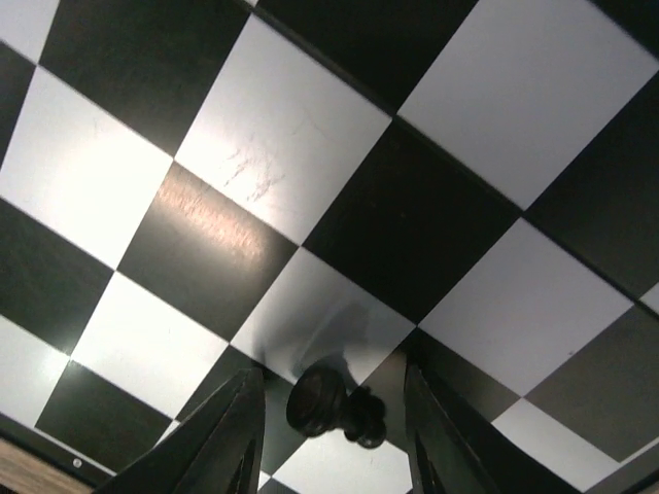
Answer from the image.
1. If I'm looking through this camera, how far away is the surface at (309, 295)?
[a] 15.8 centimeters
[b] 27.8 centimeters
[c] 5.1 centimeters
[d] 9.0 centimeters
d
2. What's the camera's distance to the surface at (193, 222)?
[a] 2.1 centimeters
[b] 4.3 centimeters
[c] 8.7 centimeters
c
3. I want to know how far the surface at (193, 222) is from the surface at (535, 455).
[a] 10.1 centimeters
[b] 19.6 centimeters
a
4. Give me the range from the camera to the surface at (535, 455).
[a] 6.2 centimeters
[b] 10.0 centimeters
b
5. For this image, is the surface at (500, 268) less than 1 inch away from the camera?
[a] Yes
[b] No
b
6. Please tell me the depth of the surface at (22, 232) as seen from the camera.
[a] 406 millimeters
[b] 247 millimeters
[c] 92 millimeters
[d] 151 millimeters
c
